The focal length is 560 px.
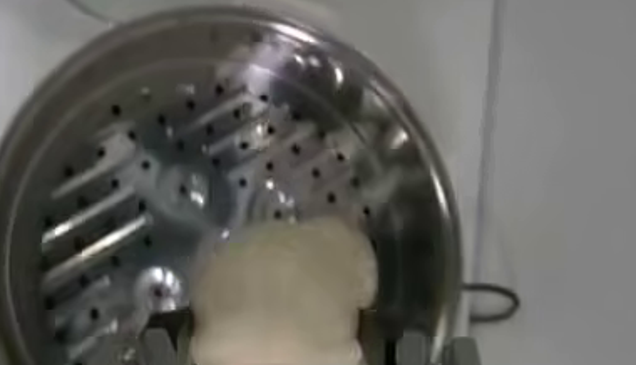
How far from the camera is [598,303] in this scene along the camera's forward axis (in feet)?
2.177

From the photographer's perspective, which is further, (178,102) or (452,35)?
(452,35)

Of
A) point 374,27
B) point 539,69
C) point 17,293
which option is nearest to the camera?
point 17,293

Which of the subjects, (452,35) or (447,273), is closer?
(447,273)

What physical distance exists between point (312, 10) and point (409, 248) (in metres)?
0.181

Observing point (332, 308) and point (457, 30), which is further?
point (457, 30)

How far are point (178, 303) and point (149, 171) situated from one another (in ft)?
0.306

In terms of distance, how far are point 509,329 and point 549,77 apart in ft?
0.989

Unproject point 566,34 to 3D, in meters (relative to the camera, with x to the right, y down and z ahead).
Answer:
(0.300, -0.181, 0.723)

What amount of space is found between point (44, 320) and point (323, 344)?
199 mm

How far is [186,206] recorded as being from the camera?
380 millimetres

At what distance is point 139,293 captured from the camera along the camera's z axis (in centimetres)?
35.5

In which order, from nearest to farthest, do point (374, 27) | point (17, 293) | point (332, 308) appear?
point (332, 308) < point (17, 293) < point (374, 27)

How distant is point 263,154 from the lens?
0.409 meters

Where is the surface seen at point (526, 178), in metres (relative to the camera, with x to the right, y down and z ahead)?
(0.231, -0.004, 0.658)

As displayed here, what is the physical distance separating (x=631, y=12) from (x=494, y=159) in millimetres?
300

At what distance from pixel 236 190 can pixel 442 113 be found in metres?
0.330

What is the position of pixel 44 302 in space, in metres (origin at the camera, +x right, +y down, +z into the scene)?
(-0.173, 0.076, 0.330)

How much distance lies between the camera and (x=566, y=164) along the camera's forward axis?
0.681 metres

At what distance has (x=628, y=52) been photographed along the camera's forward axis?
0.751 metres

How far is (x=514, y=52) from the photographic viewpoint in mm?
687

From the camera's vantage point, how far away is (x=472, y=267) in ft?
2.031

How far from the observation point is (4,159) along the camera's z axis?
0.282m
